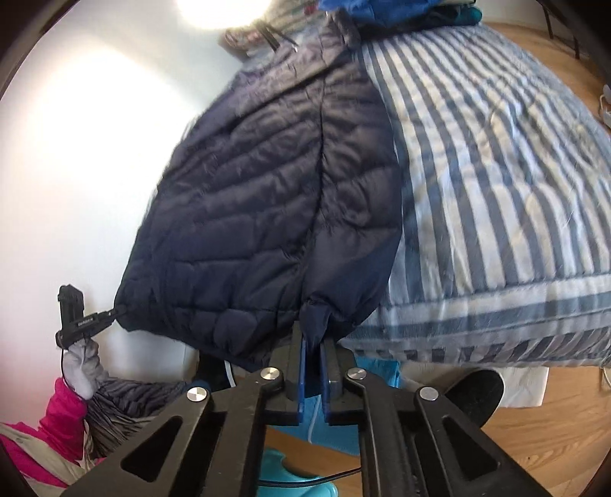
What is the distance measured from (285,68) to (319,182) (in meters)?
0.358

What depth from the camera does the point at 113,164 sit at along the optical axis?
48.6 centimetres

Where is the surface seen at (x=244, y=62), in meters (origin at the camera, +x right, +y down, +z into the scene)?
(-0.342, -1.136, 0.970)

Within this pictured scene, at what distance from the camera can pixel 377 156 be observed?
170 mm

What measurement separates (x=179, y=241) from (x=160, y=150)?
0.595m

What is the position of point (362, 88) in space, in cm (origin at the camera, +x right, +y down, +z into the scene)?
(6.6, -19.6, 21.2)

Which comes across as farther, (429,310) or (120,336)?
(120,336)

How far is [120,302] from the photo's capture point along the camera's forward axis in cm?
33.2

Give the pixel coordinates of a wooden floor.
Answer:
(542, 428)

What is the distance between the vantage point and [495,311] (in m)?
0.109

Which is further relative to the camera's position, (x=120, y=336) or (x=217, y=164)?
(x=120, y=336)

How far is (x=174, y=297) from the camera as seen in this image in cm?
25.5

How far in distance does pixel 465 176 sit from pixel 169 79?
3.552ft

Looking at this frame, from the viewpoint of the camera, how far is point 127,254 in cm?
52.0

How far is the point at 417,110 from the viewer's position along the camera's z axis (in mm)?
180

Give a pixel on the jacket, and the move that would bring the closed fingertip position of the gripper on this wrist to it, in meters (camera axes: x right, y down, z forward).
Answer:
(268, 198), offset (-0.037, -0.097, 0.095)

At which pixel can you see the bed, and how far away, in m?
[496,172], 0.126 m

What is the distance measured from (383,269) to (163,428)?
0.457ft

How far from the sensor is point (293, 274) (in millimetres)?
176

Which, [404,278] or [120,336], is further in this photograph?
[120,336]
